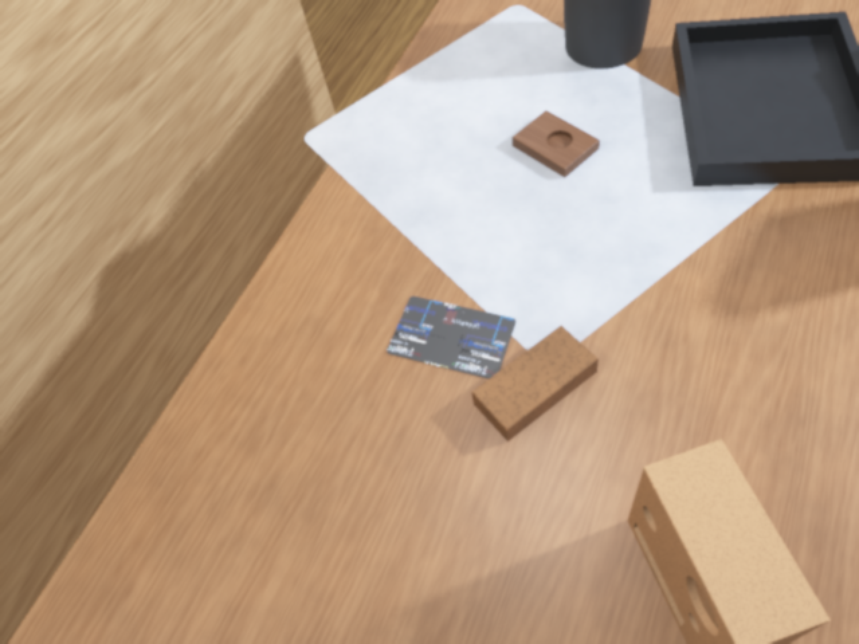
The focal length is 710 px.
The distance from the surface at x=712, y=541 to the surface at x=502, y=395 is 0.170 m.
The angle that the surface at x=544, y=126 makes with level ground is 1°.
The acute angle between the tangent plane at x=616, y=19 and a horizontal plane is 88°.
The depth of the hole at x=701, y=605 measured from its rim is 0.004 m.
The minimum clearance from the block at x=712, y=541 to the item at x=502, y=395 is 0.087 m.
